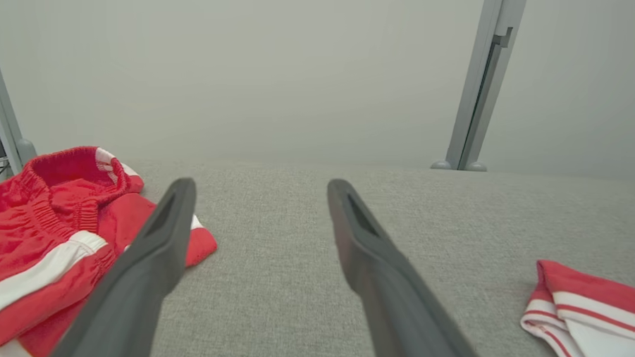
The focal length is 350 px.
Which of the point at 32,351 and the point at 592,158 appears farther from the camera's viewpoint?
the point at 592,158

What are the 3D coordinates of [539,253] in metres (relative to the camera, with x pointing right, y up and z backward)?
(0.177, -0.060, -0.298)

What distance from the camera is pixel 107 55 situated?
2.114 ft

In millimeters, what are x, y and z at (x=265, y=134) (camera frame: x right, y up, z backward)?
(-110, 94, -726)

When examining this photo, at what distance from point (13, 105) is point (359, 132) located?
2.595 ft

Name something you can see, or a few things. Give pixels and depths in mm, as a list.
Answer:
- shorts [33,253]: 198 mm

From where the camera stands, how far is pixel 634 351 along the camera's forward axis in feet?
0.731

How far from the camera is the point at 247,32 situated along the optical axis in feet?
2.046

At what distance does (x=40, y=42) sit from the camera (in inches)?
24.80

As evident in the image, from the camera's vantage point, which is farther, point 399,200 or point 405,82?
point 405,82

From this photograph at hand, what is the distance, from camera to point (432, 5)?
0.604 meters

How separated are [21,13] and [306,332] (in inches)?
32.35

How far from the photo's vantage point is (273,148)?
74.3 centimetres

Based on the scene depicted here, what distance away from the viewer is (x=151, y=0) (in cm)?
59.5

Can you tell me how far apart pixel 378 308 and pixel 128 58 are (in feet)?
2.450

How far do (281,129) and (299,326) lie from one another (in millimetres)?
538

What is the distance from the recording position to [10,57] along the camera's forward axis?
0.645 meters

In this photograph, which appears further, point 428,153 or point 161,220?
point 428,153
